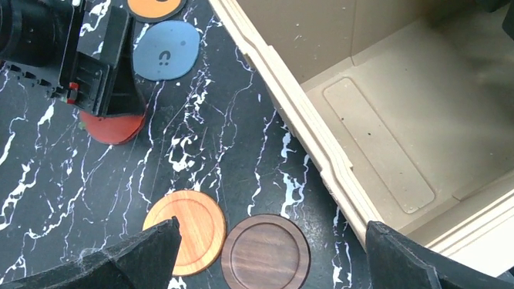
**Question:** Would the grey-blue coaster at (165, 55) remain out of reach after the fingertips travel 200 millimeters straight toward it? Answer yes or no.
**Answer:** Yes

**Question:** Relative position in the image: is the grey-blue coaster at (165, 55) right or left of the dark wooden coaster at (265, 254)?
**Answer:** Left

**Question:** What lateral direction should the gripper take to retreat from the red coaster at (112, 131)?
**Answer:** Right

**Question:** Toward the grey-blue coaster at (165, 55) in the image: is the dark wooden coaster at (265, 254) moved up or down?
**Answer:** Up

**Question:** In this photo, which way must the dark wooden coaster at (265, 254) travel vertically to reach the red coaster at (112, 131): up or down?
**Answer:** Up

